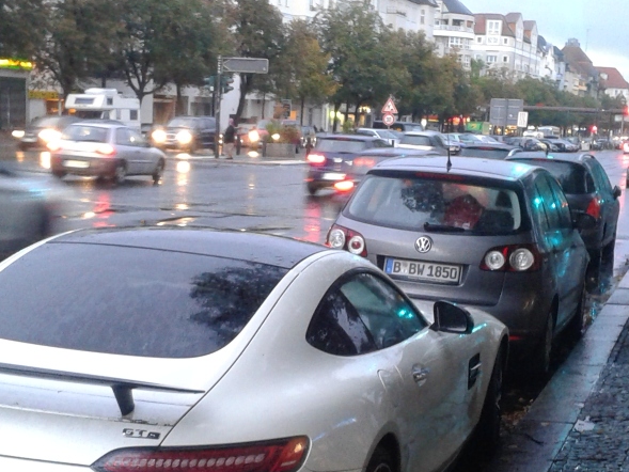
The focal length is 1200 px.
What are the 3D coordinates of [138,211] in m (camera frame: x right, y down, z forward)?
(-3.24, -0.44, 22.14)

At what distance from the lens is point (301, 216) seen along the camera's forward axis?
22874 millimetres

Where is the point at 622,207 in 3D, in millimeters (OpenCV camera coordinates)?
(8705, -797, 33909)

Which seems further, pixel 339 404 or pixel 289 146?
pixel 289 146

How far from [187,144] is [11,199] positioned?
138 feet

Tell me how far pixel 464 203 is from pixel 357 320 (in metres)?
4.30

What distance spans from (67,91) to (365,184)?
5196cm

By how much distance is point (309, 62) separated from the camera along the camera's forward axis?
72.7m

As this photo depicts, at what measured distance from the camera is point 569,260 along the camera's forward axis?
10.2 m

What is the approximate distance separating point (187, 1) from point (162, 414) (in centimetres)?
6111

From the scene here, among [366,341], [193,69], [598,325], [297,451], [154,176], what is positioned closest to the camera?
[297,451]

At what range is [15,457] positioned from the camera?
11.8 feet

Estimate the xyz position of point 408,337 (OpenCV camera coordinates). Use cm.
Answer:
(41, 45, 525)

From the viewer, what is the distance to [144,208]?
23.0 m

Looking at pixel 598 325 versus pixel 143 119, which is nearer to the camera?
pixel 598 325

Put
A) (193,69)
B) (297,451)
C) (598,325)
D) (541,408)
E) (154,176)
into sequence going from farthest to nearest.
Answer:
(193,69), (154,176), (598,325), (541,408), (297,451)

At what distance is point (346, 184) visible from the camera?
28804 millimetres

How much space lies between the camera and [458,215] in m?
8.99

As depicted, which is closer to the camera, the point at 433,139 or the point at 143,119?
the point at 433,139

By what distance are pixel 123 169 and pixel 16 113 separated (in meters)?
37.6

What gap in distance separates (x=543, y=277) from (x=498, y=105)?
231 feet

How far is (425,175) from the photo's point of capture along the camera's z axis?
9.20m

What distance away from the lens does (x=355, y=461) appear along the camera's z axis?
4.10 meters
